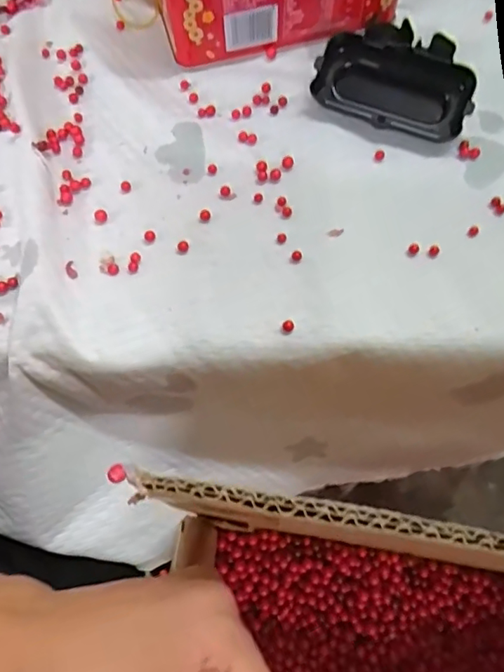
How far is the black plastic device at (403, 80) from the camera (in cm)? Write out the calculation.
Endpoints: (325, 47), (474, 105)
True size ≈ 11.5 cm
Size in pixels = √((474 - 325)² + (105 - 47)²) = 160 px
Focal length ≈ 530 px
Distance = focal length · true size / size in pixels = 530 · 11.5 / 160 = 38.1 cm
